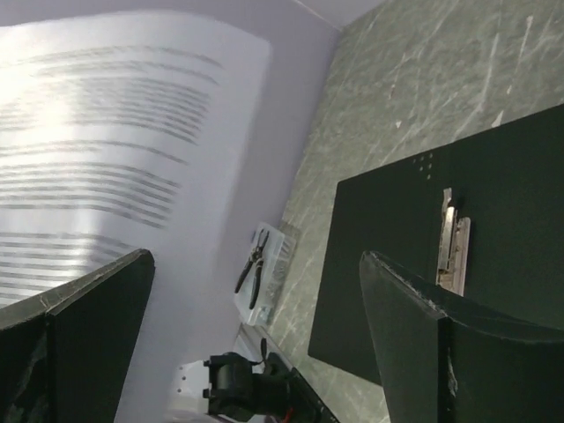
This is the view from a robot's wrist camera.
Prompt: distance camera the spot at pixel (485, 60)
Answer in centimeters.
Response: 47.3

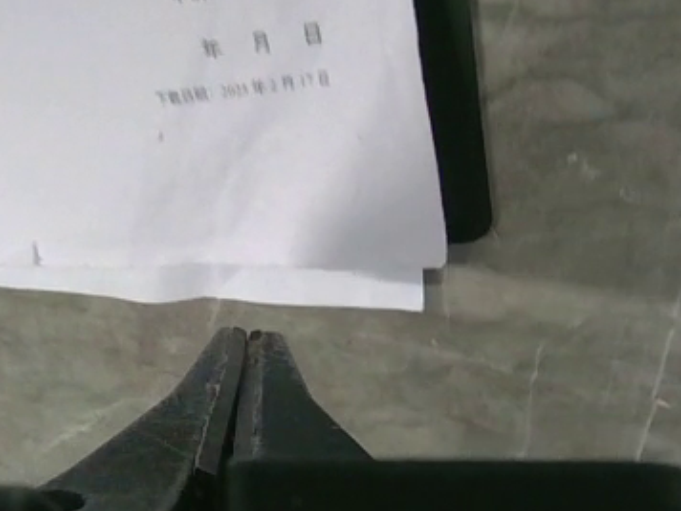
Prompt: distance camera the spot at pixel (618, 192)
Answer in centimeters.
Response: 14.7

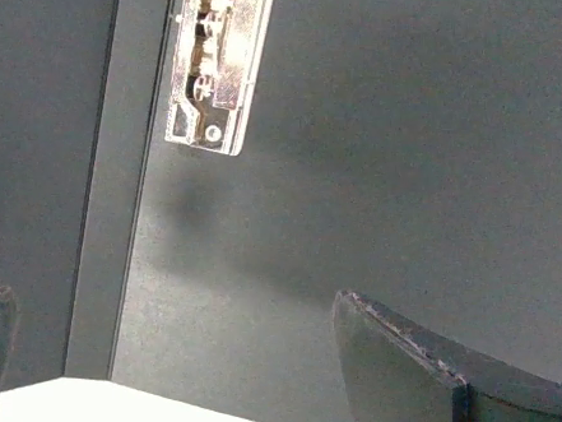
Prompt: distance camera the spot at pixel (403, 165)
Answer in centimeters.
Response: 20.5

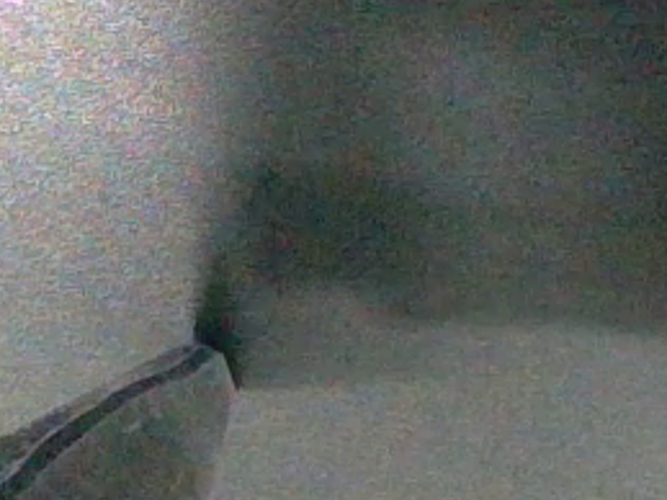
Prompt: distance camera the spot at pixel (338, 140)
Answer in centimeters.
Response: 13.0

